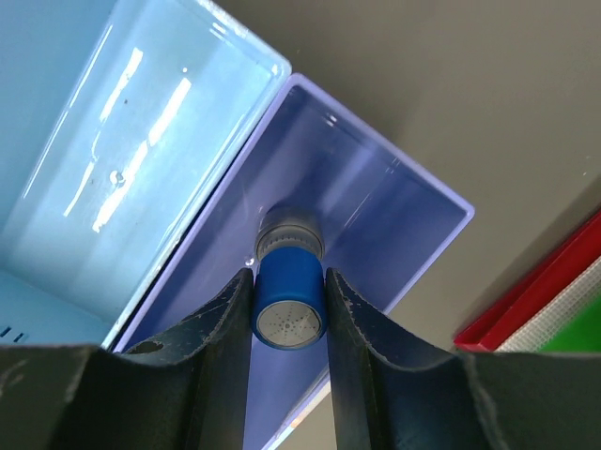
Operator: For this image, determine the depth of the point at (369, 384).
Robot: 0.057 meters.
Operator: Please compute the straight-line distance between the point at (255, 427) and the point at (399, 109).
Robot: 0.161 meters.
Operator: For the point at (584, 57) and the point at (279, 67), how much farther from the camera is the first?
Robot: 0.072 meters.
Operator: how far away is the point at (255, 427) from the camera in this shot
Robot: 0.163 meters.
